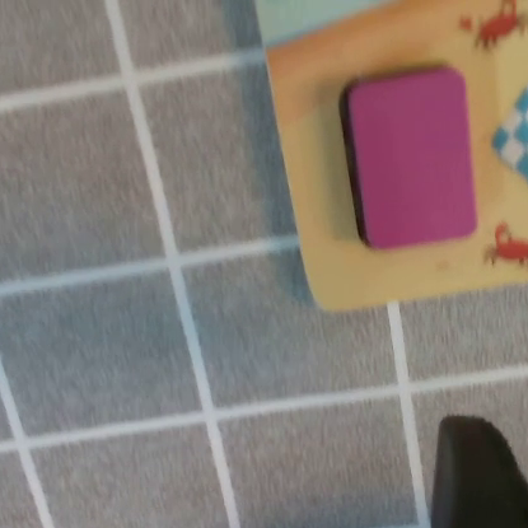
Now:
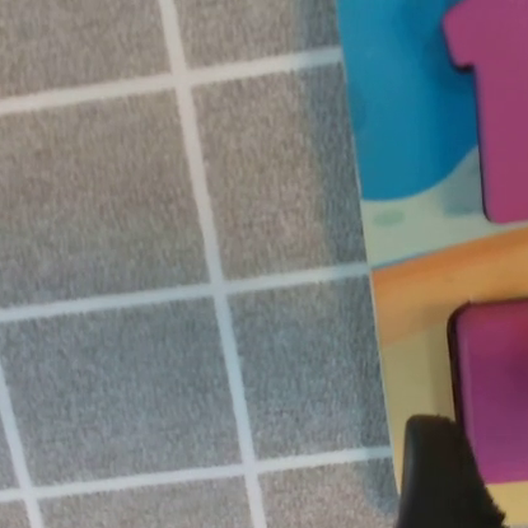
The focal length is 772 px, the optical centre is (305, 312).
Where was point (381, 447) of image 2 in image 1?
[290, 235]
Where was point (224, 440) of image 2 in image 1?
[145, 233]
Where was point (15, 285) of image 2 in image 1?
out of view
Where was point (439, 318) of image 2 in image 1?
[331, 96]
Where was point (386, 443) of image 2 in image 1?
[293, 231]
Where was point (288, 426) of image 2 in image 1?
[205, 219]
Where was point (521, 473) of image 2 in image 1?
[408, 241]
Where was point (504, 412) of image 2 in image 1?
[391, 182]
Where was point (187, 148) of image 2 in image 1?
out of view
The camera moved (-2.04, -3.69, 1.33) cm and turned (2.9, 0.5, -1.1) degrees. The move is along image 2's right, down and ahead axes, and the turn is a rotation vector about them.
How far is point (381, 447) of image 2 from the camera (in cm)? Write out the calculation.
Match in image 1: (290, 235)
Lens distortion: small
Without the rotation = (290, 235) rotated by (-2.9, -0.5, 1.1) degrees = (284, 274)
Parallax in y = 274 - 447 = -173 px
Pixels from centre = 274 - 312 = -38 px
Depth = (focal length * move down - pixels from centre * move ahead) / parallax = (772 * (-3.69) - (-38) * 1.33) / (-173) = (-2848.68 - (-50.54)) / (-173) = -2798.14 / (-173) = 16.2 cm
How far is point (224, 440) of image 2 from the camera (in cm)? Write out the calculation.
Match in image 1: (145, 233)
Lens distortion: small
Without the rotation = (145, 233) rotated by (-2.9, -0.5, 1.1) degrees = (140, 269)
Parallax in y = 269 - 440 = -171 px
Pixels from centre = 269 - 312 = -43 px
Depth = (focal length * move down - pixels from centre * move ahead) / parallax = (772 * (-3.69) - (-43) * 1.33) / (-171) = (-2848.68 - (-57.19)) / (-171) = -2791.49 / (-171) = 16.3 cm
